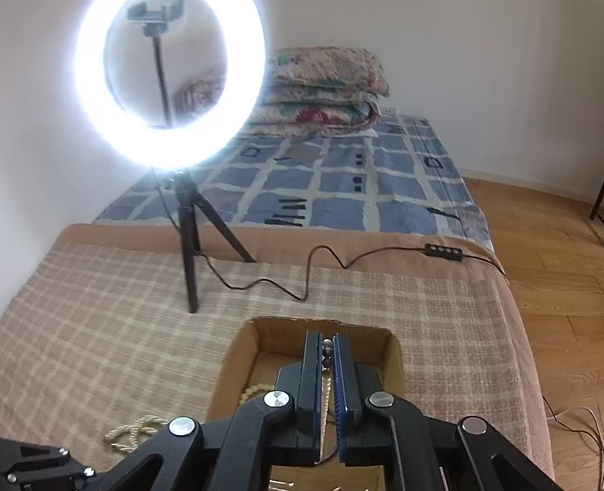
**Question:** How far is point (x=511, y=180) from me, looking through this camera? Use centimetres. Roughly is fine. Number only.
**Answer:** 141

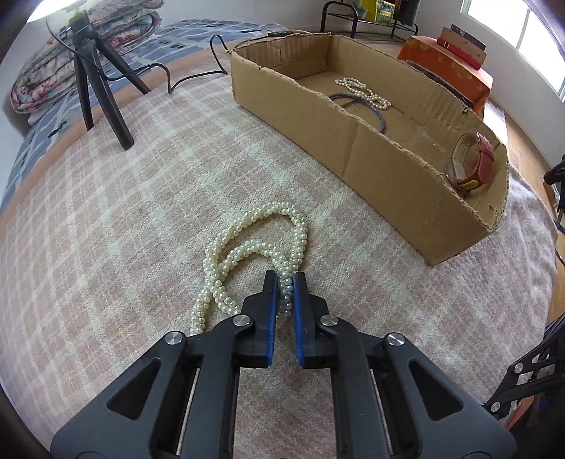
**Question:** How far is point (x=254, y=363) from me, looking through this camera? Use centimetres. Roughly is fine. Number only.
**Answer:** 7

